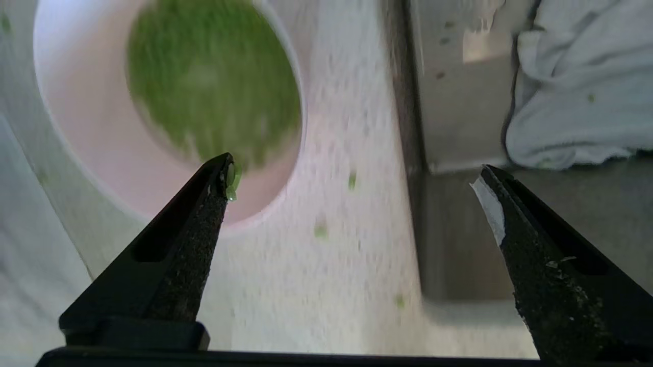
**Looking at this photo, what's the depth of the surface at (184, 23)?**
7.2 inches

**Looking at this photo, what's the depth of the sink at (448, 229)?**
11.5 inches

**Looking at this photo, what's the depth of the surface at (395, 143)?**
7.0 inches

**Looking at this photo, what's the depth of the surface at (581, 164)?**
13.0 inches

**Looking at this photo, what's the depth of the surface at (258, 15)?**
6.8 inches

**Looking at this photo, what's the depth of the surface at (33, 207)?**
9.4 inches

